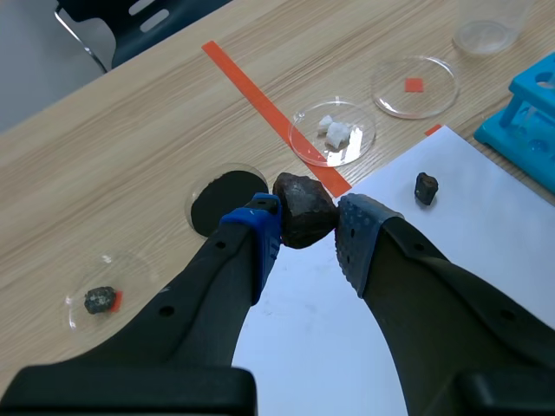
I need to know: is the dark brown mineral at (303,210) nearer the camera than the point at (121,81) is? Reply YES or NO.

YES.

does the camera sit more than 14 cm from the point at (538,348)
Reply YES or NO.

NO.

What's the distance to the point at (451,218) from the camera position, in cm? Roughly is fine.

30 cm.

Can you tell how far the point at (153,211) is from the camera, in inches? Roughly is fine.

15 in.

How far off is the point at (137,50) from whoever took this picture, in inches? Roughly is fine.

42 in.

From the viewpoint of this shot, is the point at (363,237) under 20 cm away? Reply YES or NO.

YES.

